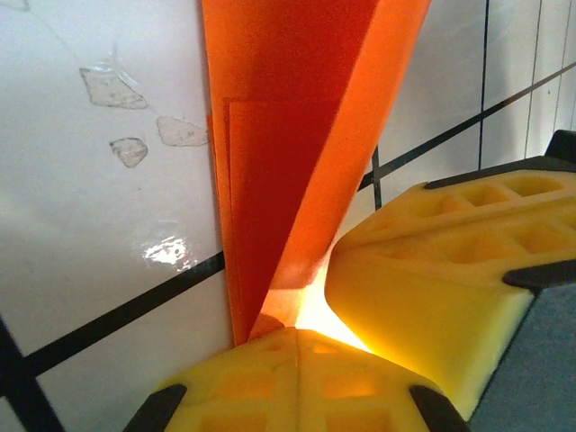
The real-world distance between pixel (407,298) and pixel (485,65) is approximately 15.1 cm.
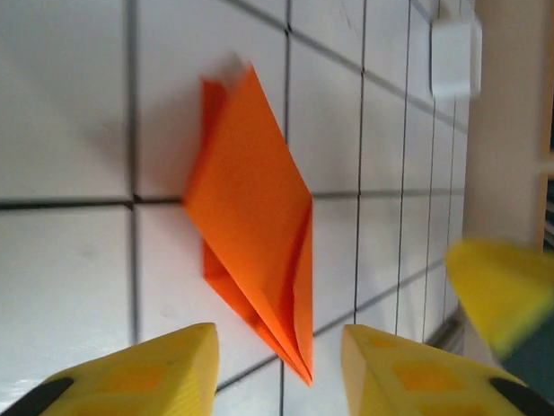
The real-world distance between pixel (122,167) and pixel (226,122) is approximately 5.6 cm.
